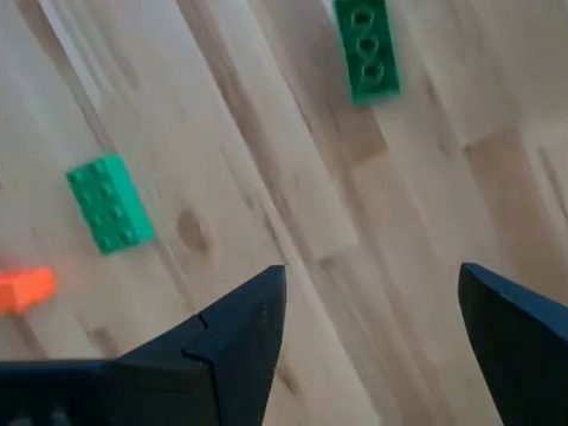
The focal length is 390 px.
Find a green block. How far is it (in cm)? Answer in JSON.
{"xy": [99, 179], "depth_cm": 25.8}
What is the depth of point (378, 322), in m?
0.279
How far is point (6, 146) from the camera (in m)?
0.281
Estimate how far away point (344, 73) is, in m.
0.257
